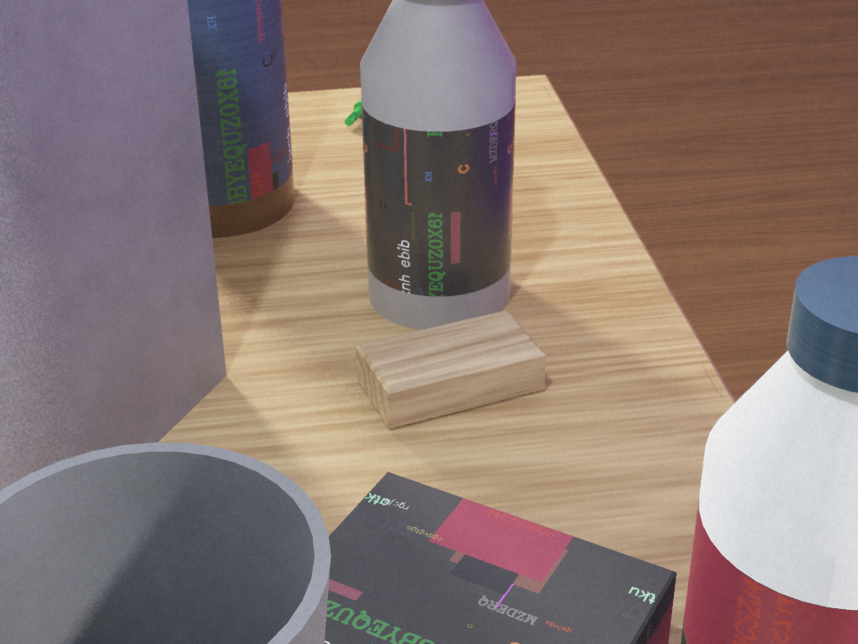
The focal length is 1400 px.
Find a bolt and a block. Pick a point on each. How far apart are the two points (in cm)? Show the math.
Bolt: pixel (354, 114), depth ≈ 66.2 cm
Block: pixel (450, 368), depth ≈ 46.3 cm
Difference in the image plane ≈ 12.1 cm
Depth difference = 66.2 − 46.3 = 19.9 cm
Total distance = √(difference in the image plane² + depth difference²) = √(12.1² + 19.9²) = 23.3 cm
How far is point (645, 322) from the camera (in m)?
0.517
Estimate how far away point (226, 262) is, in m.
0.557
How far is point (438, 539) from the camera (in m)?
0.375
